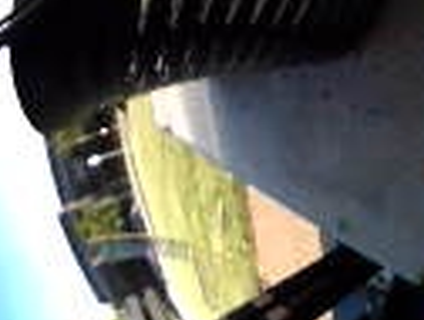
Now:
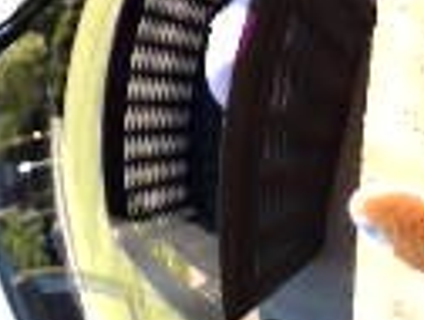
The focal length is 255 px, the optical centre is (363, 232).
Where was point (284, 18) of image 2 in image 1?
moved
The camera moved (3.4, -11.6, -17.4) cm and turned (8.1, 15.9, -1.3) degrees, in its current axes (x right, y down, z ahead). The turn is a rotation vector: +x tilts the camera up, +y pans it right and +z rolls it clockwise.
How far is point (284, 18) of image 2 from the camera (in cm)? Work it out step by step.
Match in image 1: it moved, so can't triangulate
Estimated depth ≈ 11.1 cm
